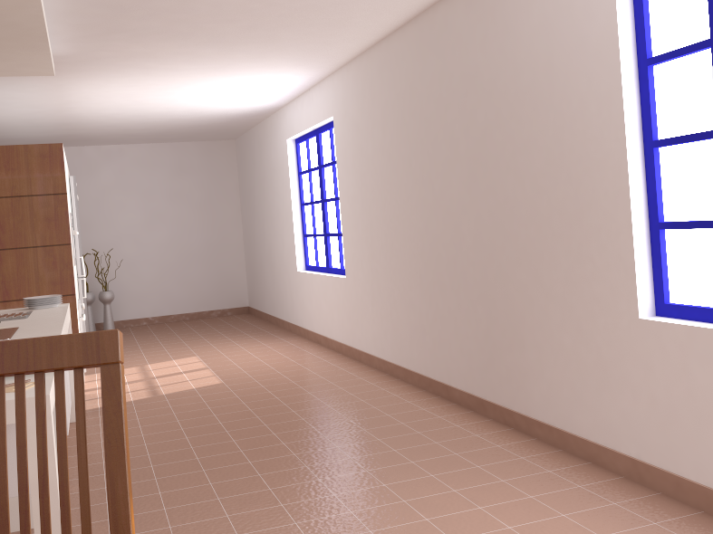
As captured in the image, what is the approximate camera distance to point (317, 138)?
25.8ft

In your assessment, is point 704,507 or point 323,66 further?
point 323,66

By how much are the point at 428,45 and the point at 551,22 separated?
4.63 feet

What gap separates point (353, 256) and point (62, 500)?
5574mm

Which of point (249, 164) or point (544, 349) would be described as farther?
point (249, 164)

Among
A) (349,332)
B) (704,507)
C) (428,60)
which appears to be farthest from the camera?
(349,332)

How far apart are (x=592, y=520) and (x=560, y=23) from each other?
2.17 meters

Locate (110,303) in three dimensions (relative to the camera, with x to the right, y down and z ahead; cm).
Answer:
(-334, 50, 1100)

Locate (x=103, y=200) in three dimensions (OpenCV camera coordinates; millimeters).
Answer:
(-3430, -907, 10931)

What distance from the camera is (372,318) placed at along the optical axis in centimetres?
652

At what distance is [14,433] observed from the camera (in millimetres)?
3475

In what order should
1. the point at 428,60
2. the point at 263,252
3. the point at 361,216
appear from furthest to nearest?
the point at 263,252
the point at 361,216
the point at 428,60

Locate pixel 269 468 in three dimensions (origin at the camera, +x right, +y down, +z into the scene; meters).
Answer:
(-0.44, 1.01, 4.09)

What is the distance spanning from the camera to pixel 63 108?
7648 mm

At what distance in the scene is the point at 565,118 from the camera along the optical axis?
12.1 feet

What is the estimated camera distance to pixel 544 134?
3864 millimetres

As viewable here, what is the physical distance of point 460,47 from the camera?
4.61 metres

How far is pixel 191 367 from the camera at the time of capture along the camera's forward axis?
7.30 meters

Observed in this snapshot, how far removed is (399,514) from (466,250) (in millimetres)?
1918

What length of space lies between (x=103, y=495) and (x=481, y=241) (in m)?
2.39

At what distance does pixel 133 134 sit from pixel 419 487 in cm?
754

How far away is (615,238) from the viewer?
3.43 meters

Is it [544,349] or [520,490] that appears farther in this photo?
[544,349]
